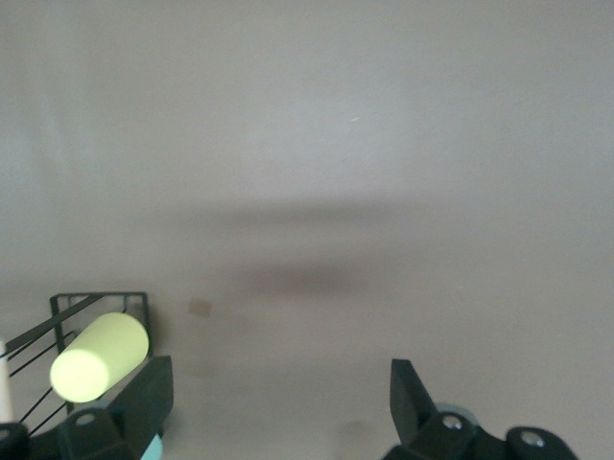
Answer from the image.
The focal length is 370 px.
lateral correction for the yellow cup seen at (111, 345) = left
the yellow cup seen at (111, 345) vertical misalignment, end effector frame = down by 3.4 in
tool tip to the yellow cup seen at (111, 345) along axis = 8.5 in
